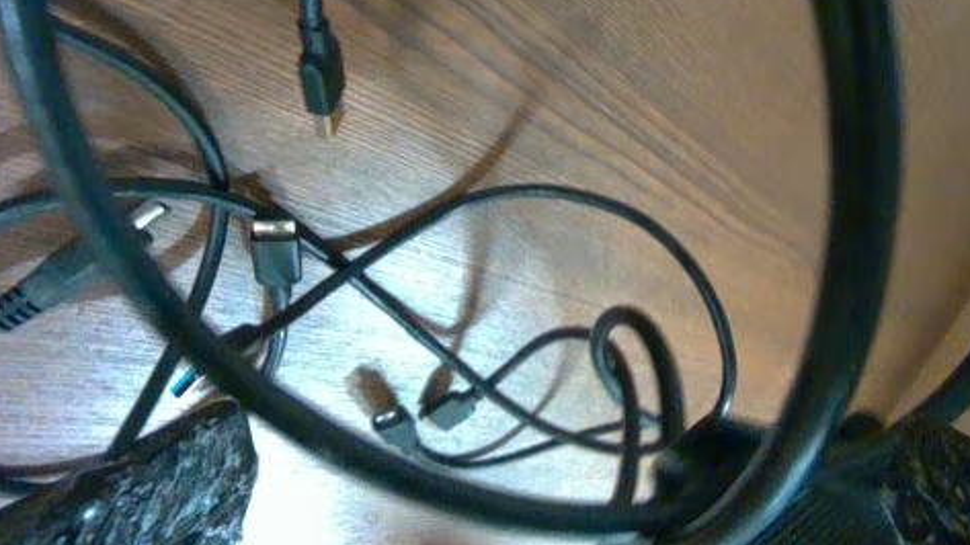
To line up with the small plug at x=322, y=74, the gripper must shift left.
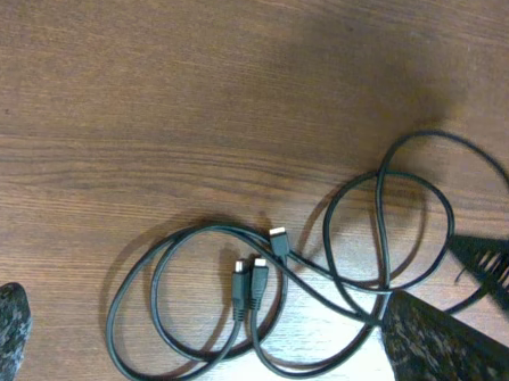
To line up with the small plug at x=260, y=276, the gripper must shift right.
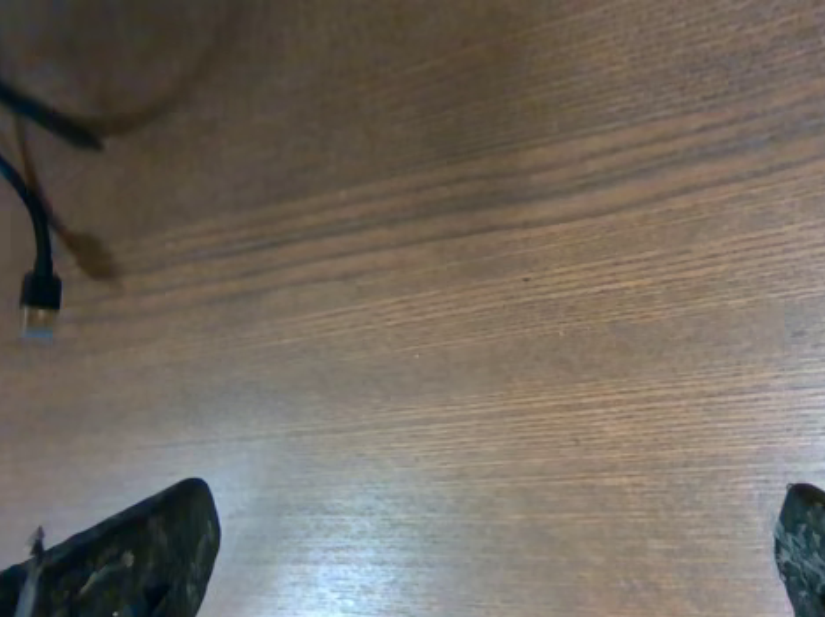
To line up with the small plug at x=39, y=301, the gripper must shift left.
